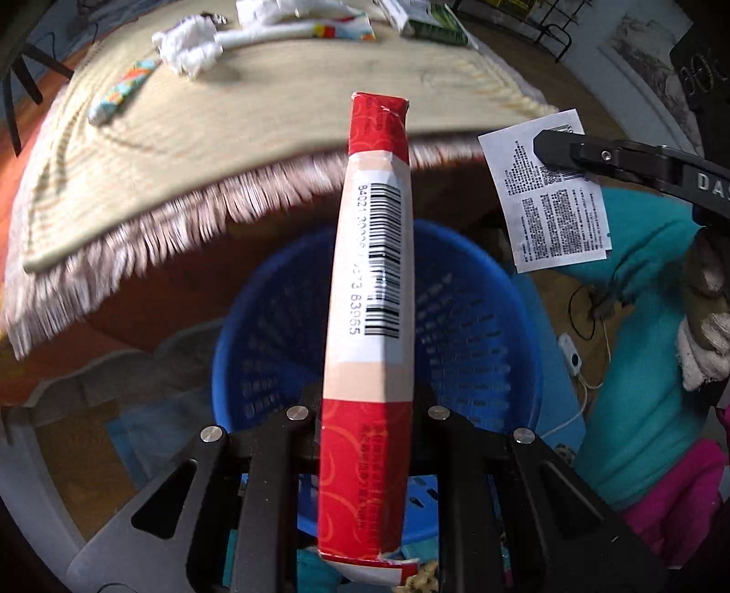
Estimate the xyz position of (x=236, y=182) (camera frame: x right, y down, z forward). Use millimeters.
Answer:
(-70, -58, 133)

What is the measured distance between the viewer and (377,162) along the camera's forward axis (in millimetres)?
65

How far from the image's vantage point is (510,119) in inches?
8.50

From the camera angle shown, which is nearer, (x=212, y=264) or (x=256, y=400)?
(x=212, y=264)

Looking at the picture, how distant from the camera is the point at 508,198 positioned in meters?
0.14

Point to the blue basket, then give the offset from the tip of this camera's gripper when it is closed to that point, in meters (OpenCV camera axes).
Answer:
(479,319), offset (0.112, -0.004, 0.129)

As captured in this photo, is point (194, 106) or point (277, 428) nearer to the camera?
point (277, 428)

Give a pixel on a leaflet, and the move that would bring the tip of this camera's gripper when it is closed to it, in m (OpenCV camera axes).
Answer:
(548, 192), offset (0.098, -0.087, -0.008)

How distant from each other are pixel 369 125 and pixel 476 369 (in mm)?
271

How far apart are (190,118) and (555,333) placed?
0.73 m

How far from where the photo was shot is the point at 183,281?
153 mm

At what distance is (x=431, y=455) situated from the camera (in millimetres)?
68

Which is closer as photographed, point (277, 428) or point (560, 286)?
point (277, 428)

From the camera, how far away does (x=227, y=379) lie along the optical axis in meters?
0.15

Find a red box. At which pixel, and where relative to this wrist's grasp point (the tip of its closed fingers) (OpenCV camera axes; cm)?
(372,283), offset (0.1, -3.6, -7.6)

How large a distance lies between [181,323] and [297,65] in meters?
0.25

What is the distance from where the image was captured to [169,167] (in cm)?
12.4

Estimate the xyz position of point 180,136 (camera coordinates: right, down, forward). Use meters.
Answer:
(-0.117, -0.097, 0.130)

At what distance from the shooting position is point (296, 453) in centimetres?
6.5

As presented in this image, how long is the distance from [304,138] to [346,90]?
6.7 centimetres
